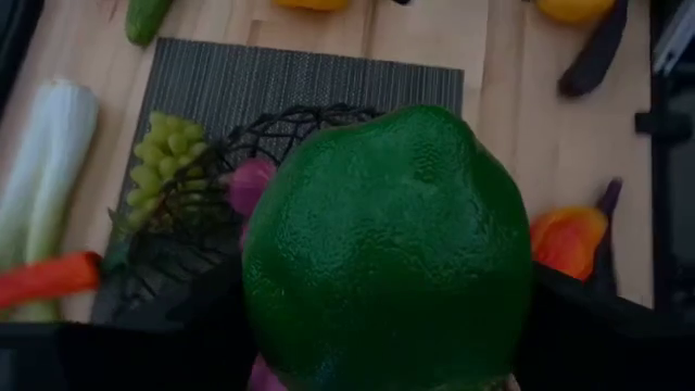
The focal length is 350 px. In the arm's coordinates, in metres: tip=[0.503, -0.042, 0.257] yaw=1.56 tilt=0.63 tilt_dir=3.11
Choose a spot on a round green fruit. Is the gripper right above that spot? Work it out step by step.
Round green fruit: pixel (387, 244)
Spot straight below the gripper: (382, 260)
Error right in the picture ≈ -0.004 m
Error up in the picture ≈ -0.002 m
Picture right, in the arm's axes = (cos(yaw), sin(yaw)) = (cos(1.56), sin(1.56)) = (0.011, 1.000)
Picture up, in the arm's axes = (-sin(yaw), cos(yaw)) = (-1.000, 0.011)
Move = error right × picture right + error up × picture up = -0.004 × (0.011, 1.000) + (-0.002) × (-1.000, 0.011) = (0.002, -0.004) m
Target = tip + move = (0.503, -0.042) + (0.002, -0.004) = (0.505, -0.046) m
Distance to move = √(0.002² + (-0.004)²) = 0.004 m
Lined up (within 0.02 m)? 0.004 < 0.02, so yes
